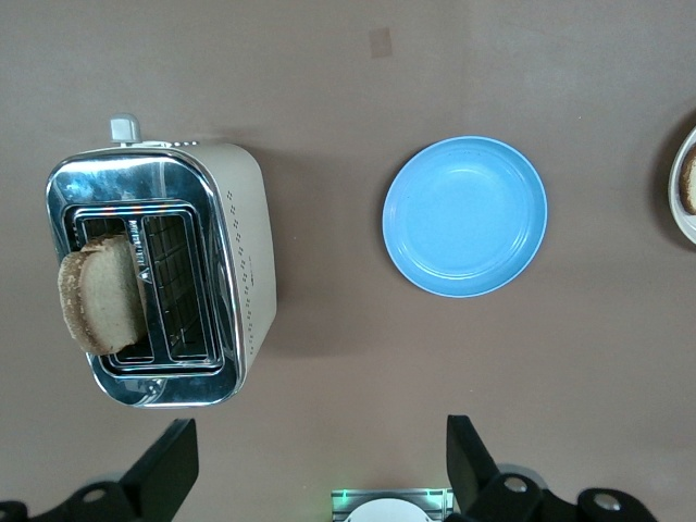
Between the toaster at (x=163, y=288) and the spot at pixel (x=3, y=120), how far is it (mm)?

About 337 millimeters

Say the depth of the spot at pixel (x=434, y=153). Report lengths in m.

About 0.495 meters

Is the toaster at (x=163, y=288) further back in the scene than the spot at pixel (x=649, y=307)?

No

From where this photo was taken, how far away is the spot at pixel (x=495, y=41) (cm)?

About 47.2 centimeters

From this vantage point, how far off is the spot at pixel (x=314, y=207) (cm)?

About 53.2 centimeters

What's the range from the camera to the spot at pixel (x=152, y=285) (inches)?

About 14.7 inches

